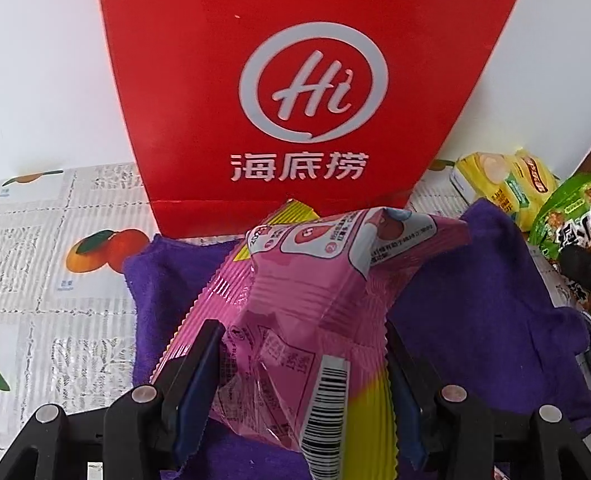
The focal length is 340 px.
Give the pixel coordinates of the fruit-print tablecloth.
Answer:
(13, 299)

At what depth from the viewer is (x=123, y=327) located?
231 mm

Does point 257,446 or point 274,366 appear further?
point 257,446

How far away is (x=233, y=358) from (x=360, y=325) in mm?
40

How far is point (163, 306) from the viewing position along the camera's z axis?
0.704 feet

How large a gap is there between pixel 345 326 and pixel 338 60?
142mm

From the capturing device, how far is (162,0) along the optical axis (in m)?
0.120

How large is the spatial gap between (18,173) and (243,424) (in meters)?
0.400

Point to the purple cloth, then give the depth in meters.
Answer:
[488, 327], 0.261 meters

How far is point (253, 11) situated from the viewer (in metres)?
0.134

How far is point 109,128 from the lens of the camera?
0.990ft

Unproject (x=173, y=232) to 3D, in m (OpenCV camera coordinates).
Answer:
(-0.105, -0.006, 0.281)

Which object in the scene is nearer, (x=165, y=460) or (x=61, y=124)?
(x=165, y=460)

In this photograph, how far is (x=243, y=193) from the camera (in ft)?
0.822

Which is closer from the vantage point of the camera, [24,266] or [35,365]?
[35,365]

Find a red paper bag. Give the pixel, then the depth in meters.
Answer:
(297,37), 0.149 meters

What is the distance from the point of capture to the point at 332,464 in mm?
78

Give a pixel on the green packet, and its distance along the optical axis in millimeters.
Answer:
(582, 216), 134 millimeters

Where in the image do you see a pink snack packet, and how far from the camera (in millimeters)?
(303, 299), 89 millimeters

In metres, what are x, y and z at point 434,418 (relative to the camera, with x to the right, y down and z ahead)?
(0.032, 0.042, 0.068)

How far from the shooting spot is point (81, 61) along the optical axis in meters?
0.236

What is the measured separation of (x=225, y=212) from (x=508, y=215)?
269mm
